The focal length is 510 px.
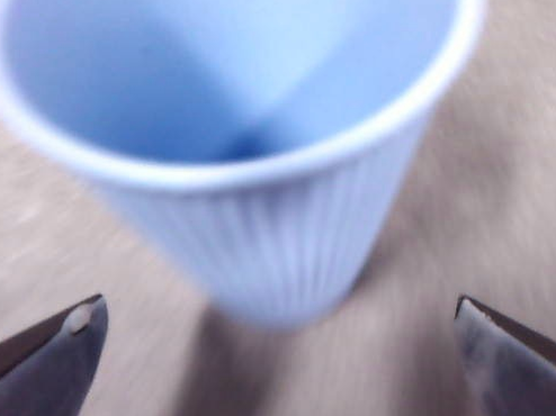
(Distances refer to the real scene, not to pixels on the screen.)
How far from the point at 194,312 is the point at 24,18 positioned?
106mm

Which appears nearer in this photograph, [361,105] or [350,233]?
[350,233]

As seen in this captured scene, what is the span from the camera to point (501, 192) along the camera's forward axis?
0.182 m

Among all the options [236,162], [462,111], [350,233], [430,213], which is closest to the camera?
[350,233]

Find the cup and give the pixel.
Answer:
(240, 121)

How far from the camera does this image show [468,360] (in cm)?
10.5

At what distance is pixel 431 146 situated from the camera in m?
0.195

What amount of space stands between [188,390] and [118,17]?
76 mm

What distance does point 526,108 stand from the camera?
0.657 ft

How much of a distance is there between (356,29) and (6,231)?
152mm

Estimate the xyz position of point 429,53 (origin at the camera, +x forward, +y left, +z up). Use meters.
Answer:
(0.087, -0.026, 0.026)

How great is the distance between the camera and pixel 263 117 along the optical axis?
0.142 m

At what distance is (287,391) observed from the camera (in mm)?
154

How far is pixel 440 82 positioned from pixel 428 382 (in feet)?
0.358

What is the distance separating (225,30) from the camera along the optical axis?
0.121 meters

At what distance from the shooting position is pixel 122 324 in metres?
0.170

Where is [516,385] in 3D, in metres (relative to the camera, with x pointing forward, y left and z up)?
(0.087, -0.041, -0.031)

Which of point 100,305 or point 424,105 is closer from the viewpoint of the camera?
point 424,105
